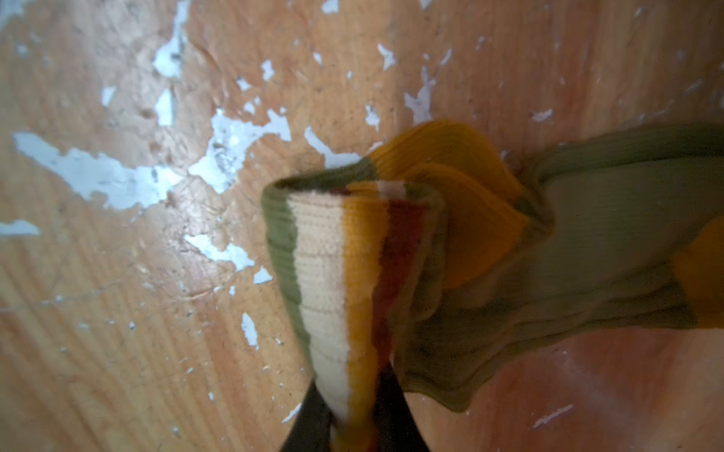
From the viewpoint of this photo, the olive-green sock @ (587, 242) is 108 millimeters away.
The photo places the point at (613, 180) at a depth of 100 millimeters.
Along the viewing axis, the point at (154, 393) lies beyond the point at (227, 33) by 32 millimeters.
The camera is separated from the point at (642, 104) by 96 millimeters.
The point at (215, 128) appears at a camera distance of 74 millimeters.
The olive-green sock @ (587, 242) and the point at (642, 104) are 53 millimeters apart.
